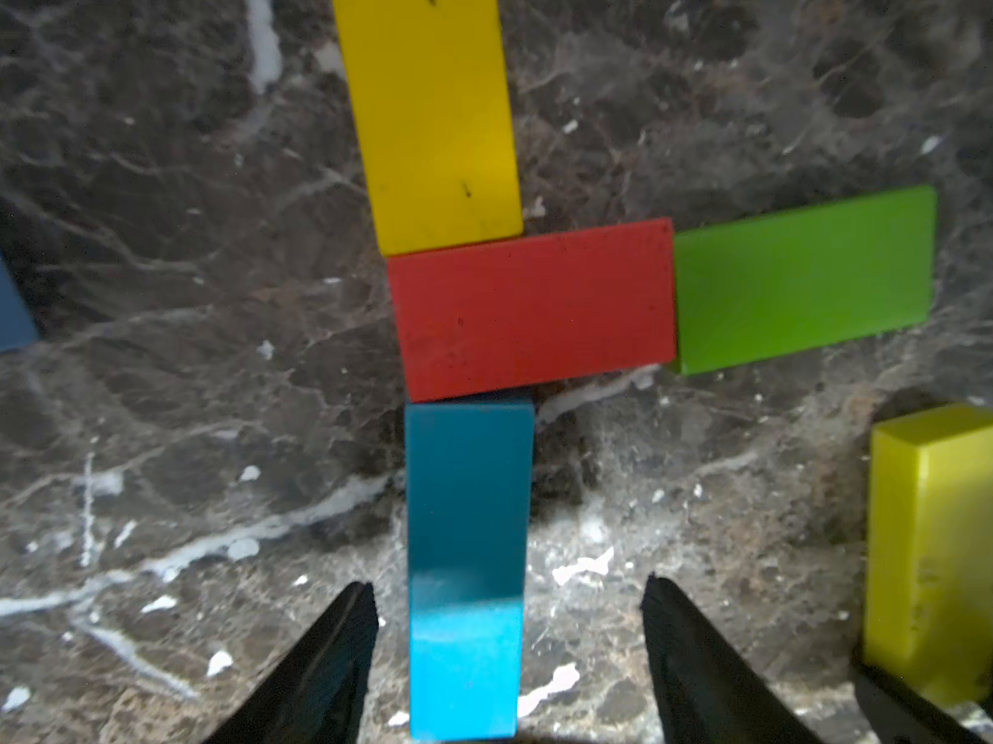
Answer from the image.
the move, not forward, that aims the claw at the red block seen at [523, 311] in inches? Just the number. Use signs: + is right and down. [0.2, -2.3]
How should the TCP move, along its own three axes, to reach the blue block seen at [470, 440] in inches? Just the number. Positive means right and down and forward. [-0.3, -1.3, 0.4]
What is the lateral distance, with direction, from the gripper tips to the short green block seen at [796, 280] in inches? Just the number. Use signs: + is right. 2.5
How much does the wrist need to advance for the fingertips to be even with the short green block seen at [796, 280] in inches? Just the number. 1.1
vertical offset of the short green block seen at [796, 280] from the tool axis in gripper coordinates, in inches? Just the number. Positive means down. -2.4
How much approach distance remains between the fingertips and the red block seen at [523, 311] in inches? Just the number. 0.8
